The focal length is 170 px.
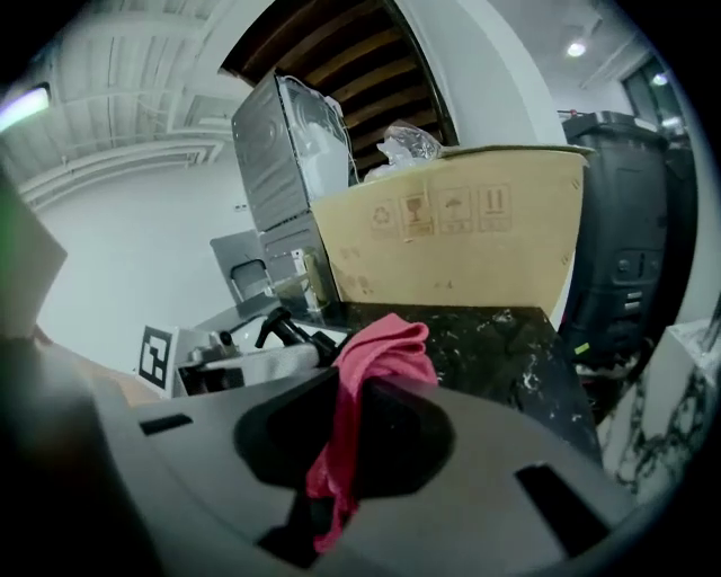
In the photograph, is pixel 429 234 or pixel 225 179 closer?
pixel 429 234

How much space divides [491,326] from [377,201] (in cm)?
28.4

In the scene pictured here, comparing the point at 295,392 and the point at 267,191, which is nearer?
the point at 295,392

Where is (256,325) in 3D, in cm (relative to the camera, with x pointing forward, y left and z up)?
(47.0, 28.8, -11.7)

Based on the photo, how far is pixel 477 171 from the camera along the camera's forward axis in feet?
0.582

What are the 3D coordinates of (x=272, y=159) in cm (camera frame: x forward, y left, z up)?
(67.4, 38.8, 62.2)

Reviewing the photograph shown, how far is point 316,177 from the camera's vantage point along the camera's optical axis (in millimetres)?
670

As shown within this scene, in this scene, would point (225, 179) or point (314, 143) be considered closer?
point (314, 143)

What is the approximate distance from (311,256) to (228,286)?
2016mm

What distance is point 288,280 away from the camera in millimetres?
366

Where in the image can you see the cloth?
[384, 349]

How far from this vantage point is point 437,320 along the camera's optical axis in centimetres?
28.5

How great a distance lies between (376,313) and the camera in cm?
36.3

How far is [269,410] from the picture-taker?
53 millimetres

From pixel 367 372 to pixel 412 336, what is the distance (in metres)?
0.039

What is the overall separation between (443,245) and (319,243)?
58.8cm

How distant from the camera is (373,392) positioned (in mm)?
85

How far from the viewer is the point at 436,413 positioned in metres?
0.051
